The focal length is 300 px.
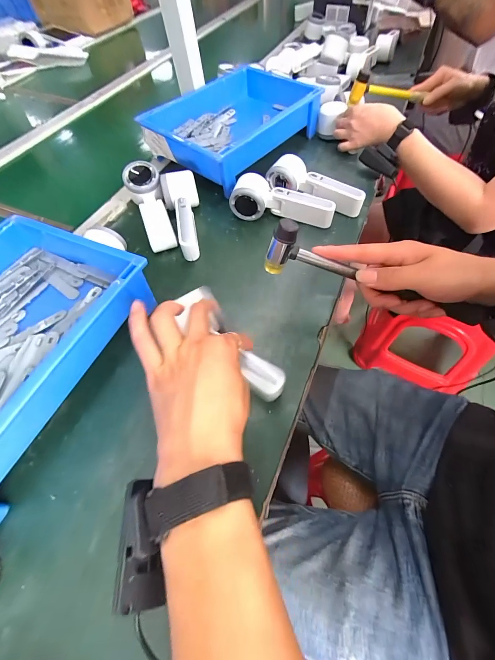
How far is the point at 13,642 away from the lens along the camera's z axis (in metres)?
0.27

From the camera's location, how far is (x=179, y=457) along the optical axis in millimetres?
200

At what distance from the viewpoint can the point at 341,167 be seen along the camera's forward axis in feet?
1.80

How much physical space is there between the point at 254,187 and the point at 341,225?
15.9 cm

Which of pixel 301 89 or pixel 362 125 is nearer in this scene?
pixel 362 125

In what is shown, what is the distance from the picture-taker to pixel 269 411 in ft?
1.12

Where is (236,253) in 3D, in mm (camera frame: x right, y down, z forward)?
(-15, -123, 458)

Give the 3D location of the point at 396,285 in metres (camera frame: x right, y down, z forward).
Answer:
(0.144, -0.044, 0.273)

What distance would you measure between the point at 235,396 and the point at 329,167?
1.696 ft

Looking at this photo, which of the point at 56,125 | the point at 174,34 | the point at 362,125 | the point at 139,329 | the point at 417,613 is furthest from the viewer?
the point at 56,125

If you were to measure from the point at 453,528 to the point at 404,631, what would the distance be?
0.12 metres

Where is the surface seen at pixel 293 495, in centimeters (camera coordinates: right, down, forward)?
(10.1, 34.7, 65.9)

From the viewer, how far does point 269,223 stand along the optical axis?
1.604 ft

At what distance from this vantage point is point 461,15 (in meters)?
0.79

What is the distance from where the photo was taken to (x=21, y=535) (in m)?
0.31

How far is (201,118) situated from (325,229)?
36.2cm

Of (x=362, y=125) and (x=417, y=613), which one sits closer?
(x=417, y=613)

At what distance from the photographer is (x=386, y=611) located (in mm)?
342

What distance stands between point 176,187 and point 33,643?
1.767ft

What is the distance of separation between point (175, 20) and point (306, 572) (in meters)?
0.93

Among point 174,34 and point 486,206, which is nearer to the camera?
point 486,206

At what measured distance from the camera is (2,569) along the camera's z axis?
11.59 inches

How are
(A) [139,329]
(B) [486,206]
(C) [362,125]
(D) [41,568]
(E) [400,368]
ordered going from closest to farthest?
(A) [139,329] → (D) [41,568] → (B) [486,206] → (C) [362,125] → (E) [400,368]
